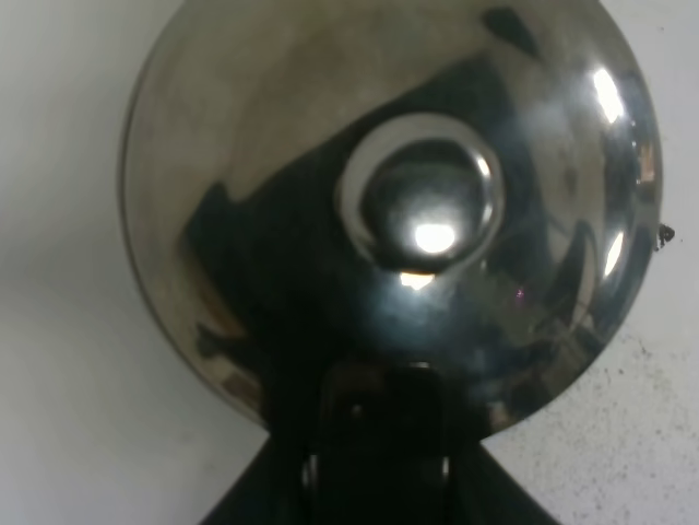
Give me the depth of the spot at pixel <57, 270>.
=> 183 millimeters
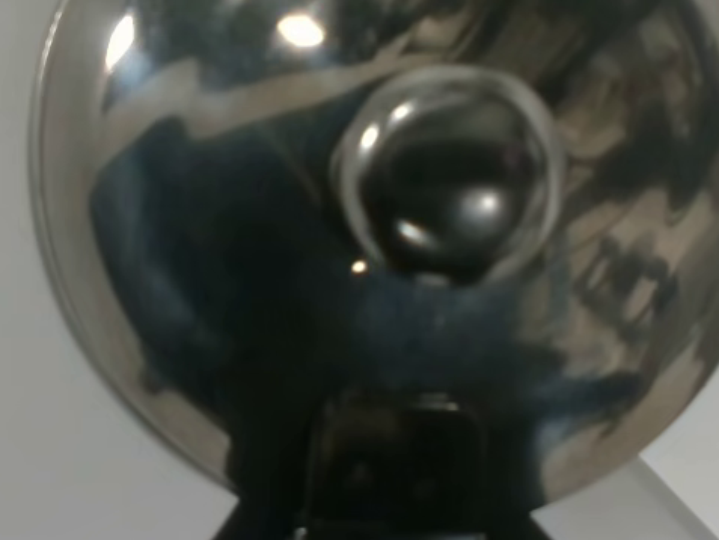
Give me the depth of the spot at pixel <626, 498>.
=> 354 millimeters
